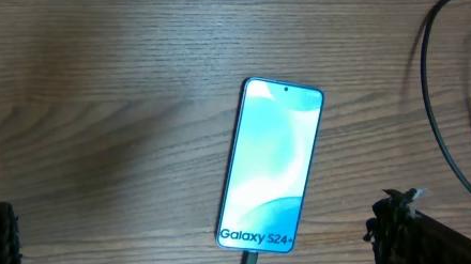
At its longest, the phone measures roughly 158 mm.
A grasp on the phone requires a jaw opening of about 74 mm.
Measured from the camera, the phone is 310 mm away.
